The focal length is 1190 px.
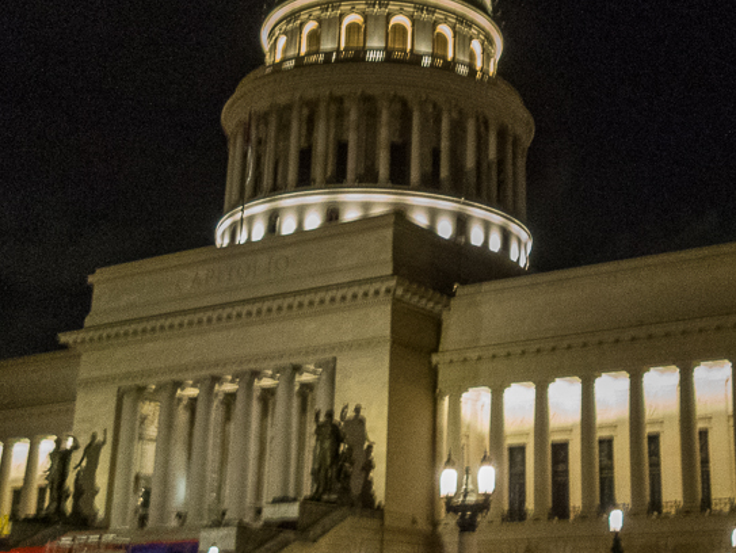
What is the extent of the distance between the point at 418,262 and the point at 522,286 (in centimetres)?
504

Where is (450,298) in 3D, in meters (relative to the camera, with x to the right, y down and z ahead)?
(3.95, 1.06, 56.35)

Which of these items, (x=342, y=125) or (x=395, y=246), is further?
(x=342, y=125)

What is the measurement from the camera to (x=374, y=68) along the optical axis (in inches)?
2745

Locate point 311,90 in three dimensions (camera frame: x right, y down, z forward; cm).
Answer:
(-330, -1101, 7055)

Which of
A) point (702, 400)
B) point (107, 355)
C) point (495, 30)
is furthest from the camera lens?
point (495, 30)

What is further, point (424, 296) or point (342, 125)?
point (342, 125)

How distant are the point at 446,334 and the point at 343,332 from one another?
16.7 feet

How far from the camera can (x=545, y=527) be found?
49685 millimetres

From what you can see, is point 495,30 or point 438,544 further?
point 495,30

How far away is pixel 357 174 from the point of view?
68403 millimetres

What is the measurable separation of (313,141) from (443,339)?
1989 cm

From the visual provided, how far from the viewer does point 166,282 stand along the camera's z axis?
61637mm

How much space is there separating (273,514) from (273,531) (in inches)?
109

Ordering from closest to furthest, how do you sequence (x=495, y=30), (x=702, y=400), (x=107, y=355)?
(x=702, y=400)
(x=107, y=355)
(x=495, y=30)

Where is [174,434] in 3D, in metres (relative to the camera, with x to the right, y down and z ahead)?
(-9.17, 7.54, 58.93)

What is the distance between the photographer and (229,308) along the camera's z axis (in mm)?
57585

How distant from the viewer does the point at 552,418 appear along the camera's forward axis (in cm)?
5515

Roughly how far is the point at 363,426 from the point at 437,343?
7255 mm

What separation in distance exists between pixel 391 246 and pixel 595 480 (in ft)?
45.1

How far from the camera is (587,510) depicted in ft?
161

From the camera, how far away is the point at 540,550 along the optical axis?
4969 centimetres

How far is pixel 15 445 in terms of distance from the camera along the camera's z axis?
72098 mm
